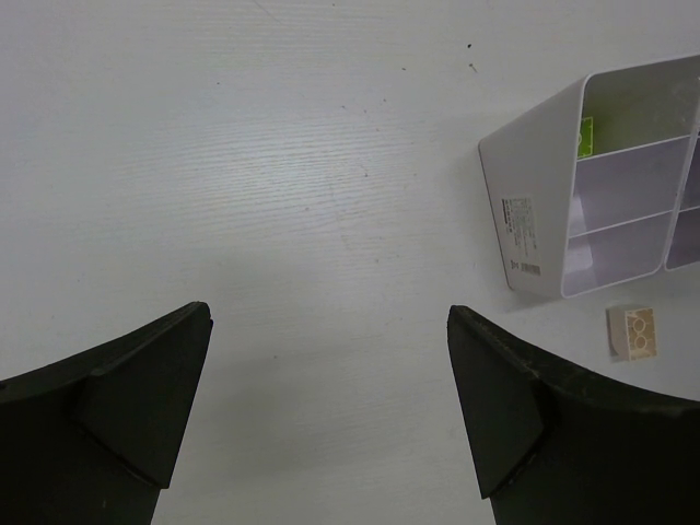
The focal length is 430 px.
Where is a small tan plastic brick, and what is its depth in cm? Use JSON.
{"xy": [630, 323], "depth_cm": 39.4}
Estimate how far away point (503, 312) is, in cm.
39.1
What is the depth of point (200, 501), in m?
0.344
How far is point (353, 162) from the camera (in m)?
0.364
